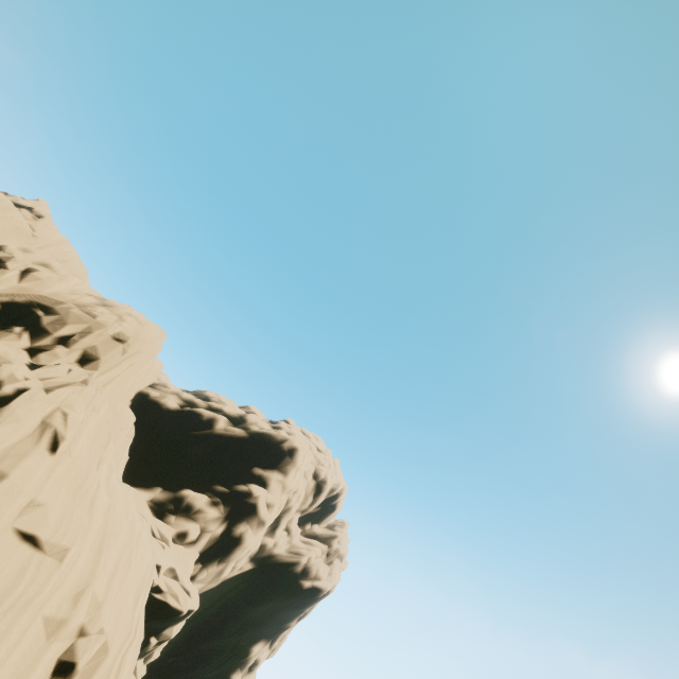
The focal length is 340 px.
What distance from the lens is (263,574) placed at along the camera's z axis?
31641mm

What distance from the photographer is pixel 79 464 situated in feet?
40.3

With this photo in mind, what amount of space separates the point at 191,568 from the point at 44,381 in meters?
15.2

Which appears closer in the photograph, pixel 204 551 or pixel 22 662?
pixel 22 662

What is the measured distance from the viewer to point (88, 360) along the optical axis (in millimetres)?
18078

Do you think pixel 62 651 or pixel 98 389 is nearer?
pixel 62 651

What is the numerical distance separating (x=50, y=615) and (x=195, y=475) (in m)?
17.4

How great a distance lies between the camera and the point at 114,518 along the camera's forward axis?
13312 millimetres

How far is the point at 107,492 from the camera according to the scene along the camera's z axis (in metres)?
14.0

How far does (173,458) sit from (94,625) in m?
16.6

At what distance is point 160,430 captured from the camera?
93.1 ft

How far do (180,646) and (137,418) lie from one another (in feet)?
67.4

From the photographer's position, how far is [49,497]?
10.6 metres

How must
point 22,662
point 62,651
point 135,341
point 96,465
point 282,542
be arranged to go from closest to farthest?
point 22,662
point 62,651
point 96,465
point 135,341
point 282,542

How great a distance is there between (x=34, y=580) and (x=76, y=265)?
3356 centimetres

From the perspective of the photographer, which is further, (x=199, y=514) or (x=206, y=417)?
(x=206, y=417)

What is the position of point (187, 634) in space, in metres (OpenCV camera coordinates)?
(-13.29, 25.80, 29.64)

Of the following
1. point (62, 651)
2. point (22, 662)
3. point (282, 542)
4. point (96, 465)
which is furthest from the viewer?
point (282, 542)

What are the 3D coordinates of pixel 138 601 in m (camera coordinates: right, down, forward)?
(-8.22, 10.69, 13.88)

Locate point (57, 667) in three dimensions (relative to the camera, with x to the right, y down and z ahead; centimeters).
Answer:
(-850, 991, 1025)

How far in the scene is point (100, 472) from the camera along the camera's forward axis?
14367 mm

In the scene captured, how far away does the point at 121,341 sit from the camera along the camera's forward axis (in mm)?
20297

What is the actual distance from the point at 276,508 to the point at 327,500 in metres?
12.4
